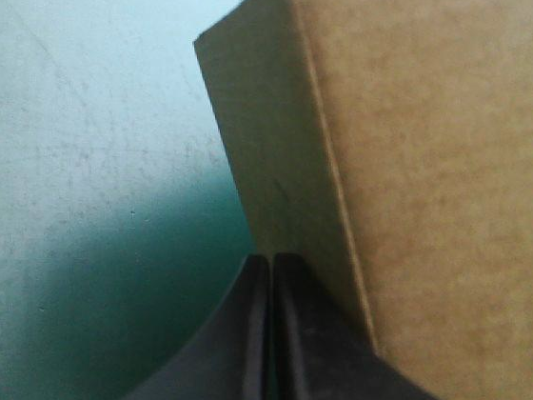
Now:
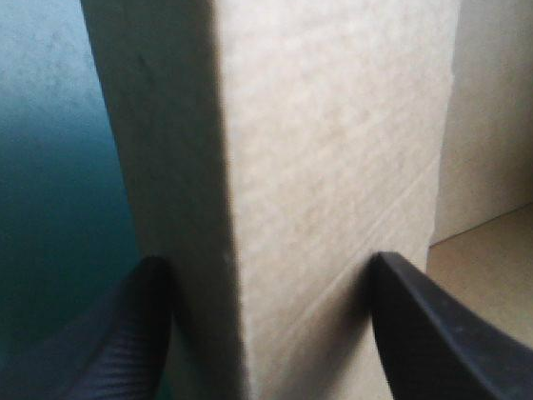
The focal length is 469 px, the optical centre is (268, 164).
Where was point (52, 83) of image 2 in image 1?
[194, 183]
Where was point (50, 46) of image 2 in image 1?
[186, 157]
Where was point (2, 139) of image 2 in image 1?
[174, 232]
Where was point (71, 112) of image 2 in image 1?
[210, 201]
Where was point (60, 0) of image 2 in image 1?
[184, 122]
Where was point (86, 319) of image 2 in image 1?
on the gripper
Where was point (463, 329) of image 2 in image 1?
on the gripper
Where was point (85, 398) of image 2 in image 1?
on the gripper
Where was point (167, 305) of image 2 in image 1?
on the gripper
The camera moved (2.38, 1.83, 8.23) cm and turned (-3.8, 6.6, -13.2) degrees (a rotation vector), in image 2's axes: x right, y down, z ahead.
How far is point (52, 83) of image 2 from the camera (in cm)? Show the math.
Same point in image 1: (194, 183)
Lens distortion: small
Corrected for the turn = (194, 183) rotated by (3.8, -6.6, 13.2) degrees = (139, 128)
Shift in x = 139 - 52 = 87 px
Pixels from centre = 139 - 268 = -129 px
Depth = (focal length * move right - pixels from centre * move ahead) / shift = (469 * 2.38 - (-129) * 8.23) / 87 = (1116.22 - (-1061.67)) / 87 = 2177.89 / 87 = 25.0 cm
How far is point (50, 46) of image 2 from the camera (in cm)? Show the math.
Same point in image 1: (186, 157)
Lens distortion: small
Corrected for the turn = (186, 157) rotated by (3.8, -6.6, 13.2) degrees = (136, 100)
Shift in x = 136 - 50 = 86 px
Pixels from centre = 136 - 268 = -132 px
Depth = (focal length * move right - pixels from centre * move ahead) / shift = (469 * 2.38 - (-132) * 8.23) / 86 = (1116.22 - (-1086.36)) / 86 = 2202.58 / 86 = 25.6 cm
